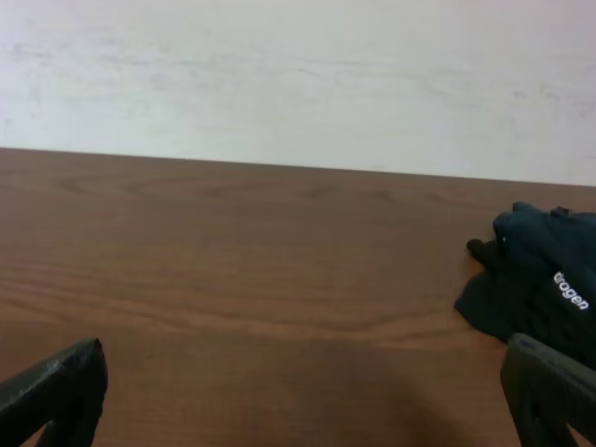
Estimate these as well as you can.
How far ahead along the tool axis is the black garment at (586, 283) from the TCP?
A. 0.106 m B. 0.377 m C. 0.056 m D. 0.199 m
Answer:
D.
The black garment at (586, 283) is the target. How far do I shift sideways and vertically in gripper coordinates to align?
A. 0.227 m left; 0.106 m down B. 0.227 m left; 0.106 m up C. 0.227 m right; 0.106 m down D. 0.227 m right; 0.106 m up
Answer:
C.
